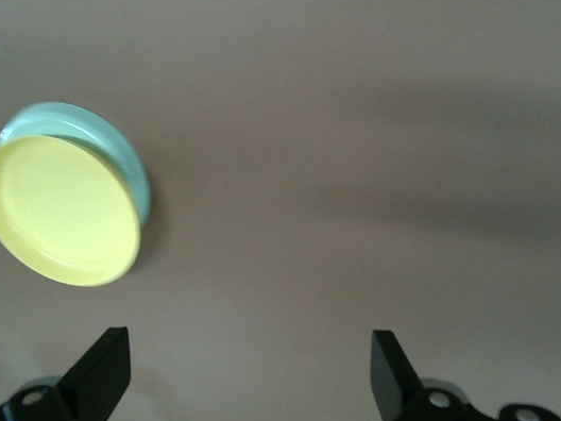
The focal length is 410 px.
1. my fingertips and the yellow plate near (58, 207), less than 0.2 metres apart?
no
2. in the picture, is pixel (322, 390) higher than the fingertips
no
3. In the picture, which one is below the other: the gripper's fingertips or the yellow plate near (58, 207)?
the gripper's fingertips
